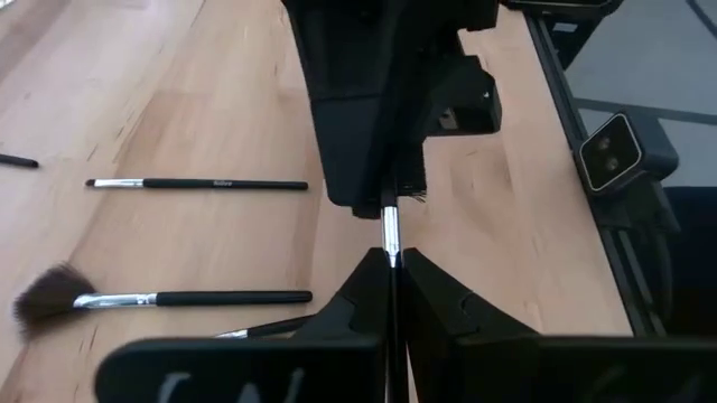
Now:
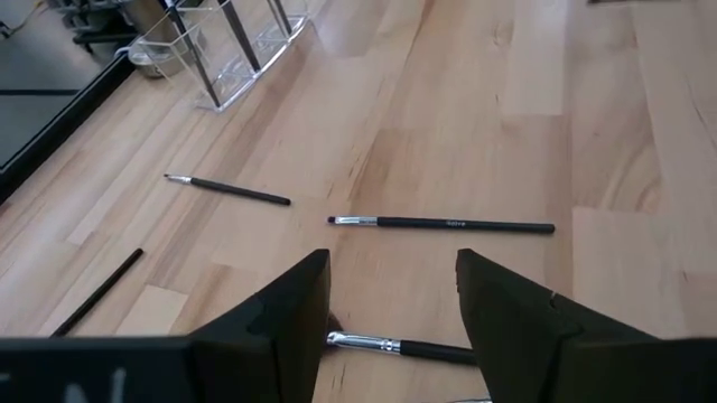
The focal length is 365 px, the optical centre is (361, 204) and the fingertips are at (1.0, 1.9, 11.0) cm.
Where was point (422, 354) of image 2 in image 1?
[180, 302]
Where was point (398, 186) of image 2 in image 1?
[171, 147]
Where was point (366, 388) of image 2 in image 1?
[118, 343]
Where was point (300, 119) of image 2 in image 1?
[59, 70]
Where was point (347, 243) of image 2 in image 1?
[108, 205]
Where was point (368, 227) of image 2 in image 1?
[133, 189]
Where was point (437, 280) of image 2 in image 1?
[202, 235]
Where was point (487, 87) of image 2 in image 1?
[269, 57]
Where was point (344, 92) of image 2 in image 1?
[118, 45]
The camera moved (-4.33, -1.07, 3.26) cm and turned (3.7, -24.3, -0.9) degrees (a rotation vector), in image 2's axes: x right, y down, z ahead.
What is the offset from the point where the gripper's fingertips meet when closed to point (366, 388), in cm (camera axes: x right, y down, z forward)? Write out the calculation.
In image 1: (118, 343)
Lens distortion: small
With the camera's turn undone = (118, 343) rotated by (-3.7, 24.3, 0.9) degrees = (296, 344)
Shift in x = 296 − 366 = -70 px
Pixels from centre = 296 − 361 = -65 px
Depth = (focal length × move right − pixels from centre × move ahead) / shift = (365 × (-4.33) − (-65) × 3.26) / (-70) = (-1580.45 − (-211.9)) / (-70) = -1368.55 / (-70) = 19.6 cm
Right of the camera = (x − centre x) × depth / focal length = (366 − 361) × 19.6 / 365 = 0.3 cm
Down from the camera = (y − centre y) × depth / focal length = (388 − 204) × 19.6 / 365 = 9.9 cm
Offset = (right, down, depth) − fingertips = (0.3, 9.9, 19.6) − (1.0, 1.9, 11.0) = (-0.7, 8.0, 8.6) cm
Between the fingers? no
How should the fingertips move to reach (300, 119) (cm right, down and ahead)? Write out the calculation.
In image 1: (59, 70)
Lens distortion: small, but the parallax is too slight for a reliable depth
Depth by eye ≈ 33.4 cm
Right of the camera = (x − centre x) × depth / focal length = (300 − 361) × 33.4 / 365 = -5.6 cm
Down from the camera = (y − centre y) × depth / focal length = (119 − 204) × 33.4 / 365 = -7.8 cm
Offset = (right, down, depth) − fingertips = (-5.6, -7.8, 33.4) − (1.0, 1.9, 11.0) = (-6.6, -9.7, 22.4) cm
Between the fingers? no
